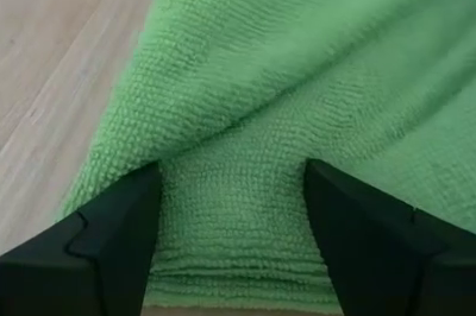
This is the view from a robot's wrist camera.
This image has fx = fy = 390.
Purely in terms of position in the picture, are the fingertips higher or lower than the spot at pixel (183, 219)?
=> higher
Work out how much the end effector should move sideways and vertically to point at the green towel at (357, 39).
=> 1.5 in right, 1.4 in up
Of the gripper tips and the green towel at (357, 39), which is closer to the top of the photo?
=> the green towel at (357, 39)
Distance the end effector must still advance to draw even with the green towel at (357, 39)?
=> 0.9 in
